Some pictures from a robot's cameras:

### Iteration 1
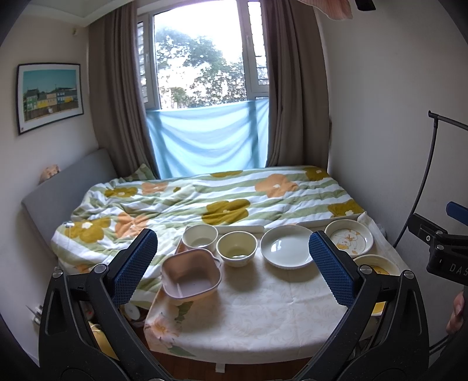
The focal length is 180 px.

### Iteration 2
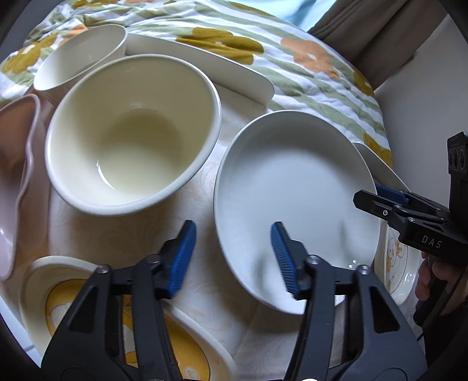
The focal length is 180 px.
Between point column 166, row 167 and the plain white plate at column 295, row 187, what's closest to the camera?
point column 166, row 167
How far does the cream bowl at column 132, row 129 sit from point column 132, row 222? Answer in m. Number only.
0.07
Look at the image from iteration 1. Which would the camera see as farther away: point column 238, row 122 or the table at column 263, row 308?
point column 238, row 122
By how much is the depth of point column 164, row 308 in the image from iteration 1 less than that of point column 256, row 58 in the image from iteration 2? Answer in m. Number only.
0.15
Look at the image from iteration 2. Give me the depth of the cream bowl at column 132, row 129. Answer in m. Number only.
0.12
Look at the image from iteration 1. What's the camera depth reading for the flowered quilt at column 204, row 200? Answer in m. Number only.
1.15
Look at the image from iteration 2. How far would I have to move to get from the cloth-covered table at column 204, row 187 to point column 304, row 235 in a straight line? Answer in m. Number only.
0.09
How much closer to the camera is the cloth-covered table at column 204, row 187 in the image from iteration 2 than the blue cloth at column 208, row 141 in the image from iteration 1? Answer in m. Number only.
1.50
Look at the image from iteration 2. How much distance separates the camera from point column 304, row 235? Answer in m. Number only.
0.14
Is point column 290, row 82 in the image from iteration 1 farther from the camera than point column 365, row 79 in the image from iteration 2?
Yep.
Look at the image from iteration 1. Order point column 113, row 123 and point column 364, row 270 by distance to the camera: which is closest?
point column 364, row 270
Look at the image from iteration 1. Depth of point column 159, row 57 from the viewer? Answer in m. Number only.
1.33
